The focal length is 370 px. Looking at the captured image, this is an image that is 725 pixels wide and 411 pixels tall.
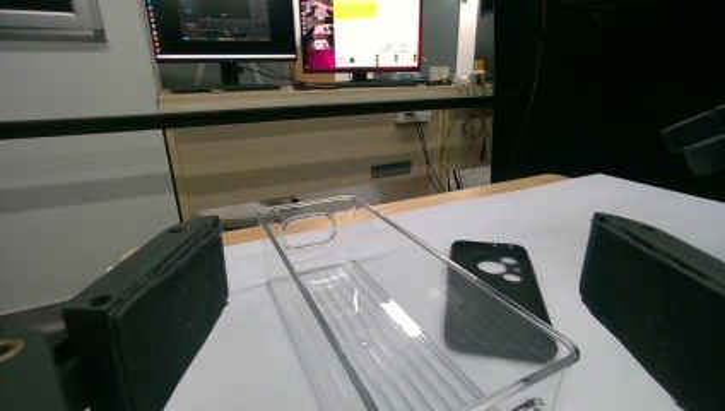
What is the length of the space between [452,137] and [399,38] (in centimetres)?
57.0

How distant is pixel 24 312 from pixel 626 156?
221.1 centimetres

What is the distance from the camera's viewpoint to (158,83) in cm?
147.7

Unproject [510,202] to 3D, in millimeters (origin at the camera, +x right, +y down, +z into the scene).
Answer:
(225, -3, 567)

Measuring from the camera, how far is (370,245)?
13.88 inches

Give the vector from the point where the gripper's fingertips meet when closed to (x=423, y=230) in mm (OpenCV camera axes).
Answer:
(67, 25, 362)

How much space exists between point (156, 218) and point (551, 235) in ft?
4.323

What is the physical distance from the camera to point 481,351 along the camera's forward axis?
226mm

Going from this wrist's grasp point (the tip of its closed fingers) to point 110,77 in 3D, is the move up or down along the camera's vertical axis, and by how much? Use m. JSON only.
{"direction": "up", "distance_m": 0.404}

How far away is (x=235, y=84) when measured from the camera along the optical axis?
169.9 cm

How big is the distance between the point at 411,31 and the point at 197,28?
1005 mm

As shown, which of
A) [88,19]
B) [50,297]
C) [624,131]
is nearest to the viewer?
[88,19]

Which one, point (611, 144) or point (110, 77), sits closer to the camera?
point (110, 77)

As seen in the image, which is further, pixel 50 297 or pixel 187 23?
pixel 187 23

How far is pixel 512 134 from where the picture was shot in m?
1.585

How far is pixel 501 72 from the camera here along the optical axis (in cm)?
150.1

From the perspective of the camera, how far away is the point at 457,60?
446.1cm

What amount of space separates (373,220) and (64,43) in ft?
4.116

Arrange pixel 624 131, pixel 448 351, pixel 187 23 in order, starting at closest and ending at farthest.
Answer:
pixel 448 351
pixel 624 131
pixel 187 23

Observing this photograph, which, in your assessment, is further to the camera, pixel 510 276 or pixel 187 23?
pixel 187 23

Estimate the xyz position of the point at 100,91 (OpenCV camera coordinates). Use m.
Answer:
(-0.822, -0.353, 1.147)

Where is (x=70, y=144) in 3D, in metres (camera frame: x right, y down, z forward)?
(-0.925, -0.190, 1.162)

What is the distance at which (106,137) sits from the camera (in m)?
1.199

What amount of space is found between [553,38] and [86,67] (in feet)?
5.367

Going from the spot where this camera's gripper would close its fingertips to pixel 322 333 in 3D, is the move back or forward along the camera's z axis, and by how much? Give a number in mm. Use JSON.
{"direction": "forward", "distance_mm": 82}

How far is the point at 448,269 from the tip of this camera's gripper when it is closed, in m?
0.140

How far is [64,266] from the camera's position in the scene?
1251 millimetres
